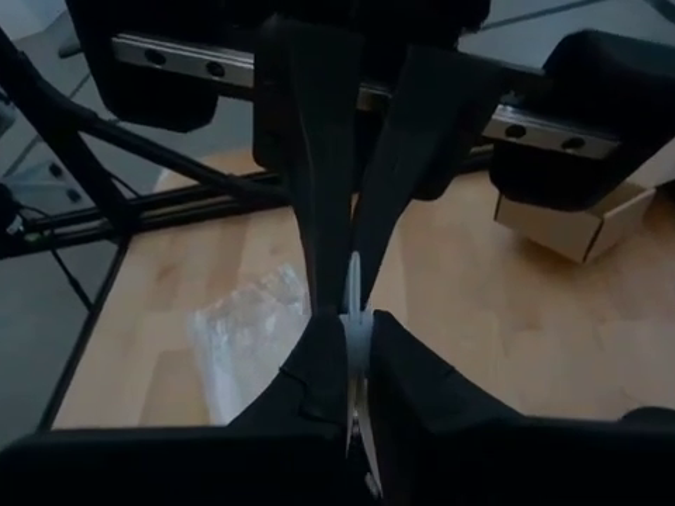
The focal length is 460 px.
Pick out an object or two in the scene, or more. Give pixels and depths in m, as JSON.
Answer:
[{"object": "small cardboard box", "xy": [577, 222], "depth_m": 0.438}]

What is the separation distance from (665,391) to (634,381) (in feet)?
0.070

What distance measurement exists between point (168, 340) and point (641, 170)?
1.844 ft

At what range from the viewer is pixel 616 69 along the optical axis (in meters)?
0.132

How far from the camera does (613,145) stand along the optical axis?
154 millimetres

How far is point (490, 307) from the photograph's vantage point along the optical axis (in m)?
0.482

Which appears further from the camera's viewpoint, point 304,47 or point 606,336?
point 606,336

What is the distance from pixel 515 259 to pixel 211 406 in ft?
1.203

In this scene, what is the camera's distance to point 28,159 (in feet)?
8.522

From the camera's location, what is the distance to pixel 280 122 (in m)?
0.144

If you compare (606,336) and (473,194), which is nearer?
(606,336)

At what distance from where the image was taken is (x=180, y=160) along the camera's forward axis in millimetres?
618

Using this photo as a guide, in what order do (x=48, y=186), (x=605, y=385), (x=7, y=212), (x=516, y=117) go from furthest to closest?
1. (x=48, y=186)
2. (x=7, y=212)
3. (x=605, y=385)
4. (x=516, y=117)

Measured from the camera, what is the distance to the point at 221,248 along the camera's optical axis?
64.2 centimetres

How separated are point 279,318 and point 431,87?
43.3 centimetres

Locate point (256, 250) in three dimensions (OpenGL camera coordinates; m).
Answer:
(-0.112, 0.003, -0.621)

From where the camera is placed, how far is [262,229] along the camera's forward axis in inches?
25.47

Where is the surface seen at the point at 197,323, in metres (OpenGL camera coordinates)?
(-0.174, -0.088, -0.556)
